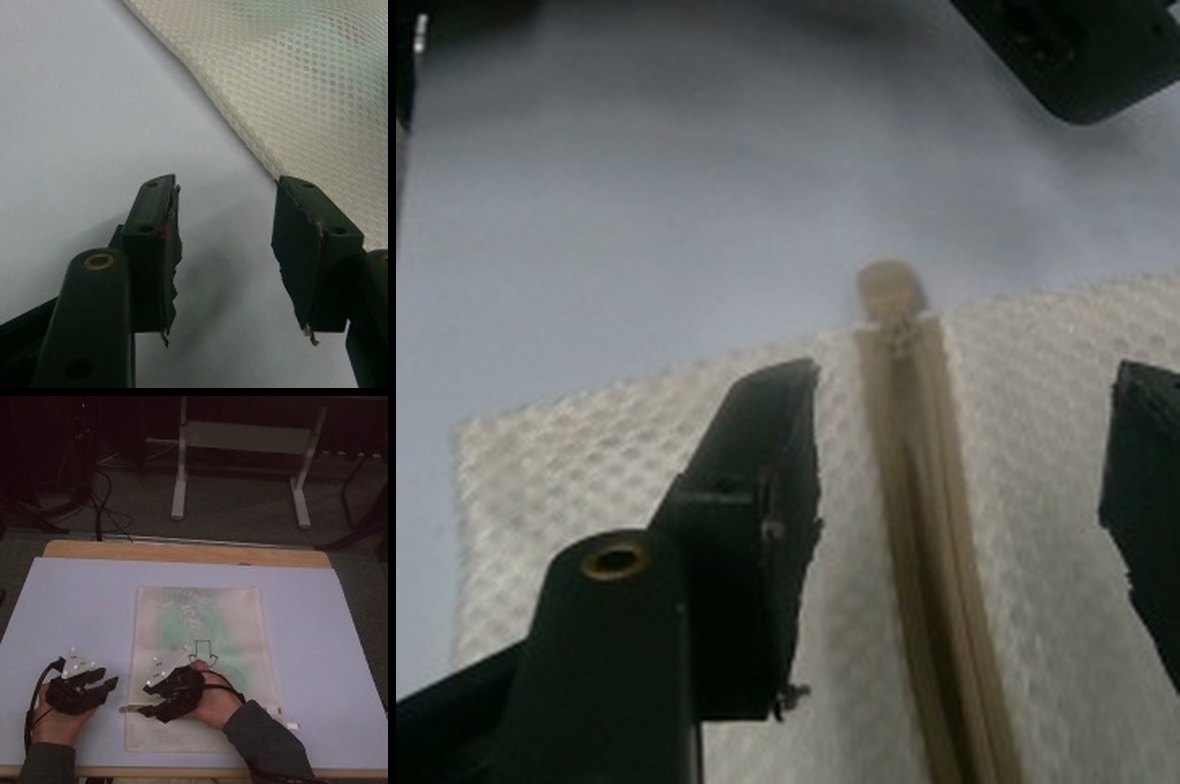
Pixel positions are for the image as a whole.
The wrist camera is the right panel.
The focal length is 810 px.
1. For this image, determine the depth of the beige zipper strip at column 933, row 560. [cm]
~12.8 centimeters.
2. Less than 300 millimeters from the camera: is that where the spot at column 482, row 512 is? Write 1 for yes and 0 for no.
1
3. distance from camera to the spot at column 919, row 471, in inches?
~5.3 inches.
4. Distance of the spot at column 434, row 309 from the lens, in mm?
~173 millimeters.
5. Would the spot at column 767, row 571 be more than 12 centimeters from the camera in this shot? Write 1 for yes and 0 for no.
0
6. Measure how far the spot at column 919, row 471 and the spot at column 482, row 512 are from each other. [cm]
~7.5 centimeters.
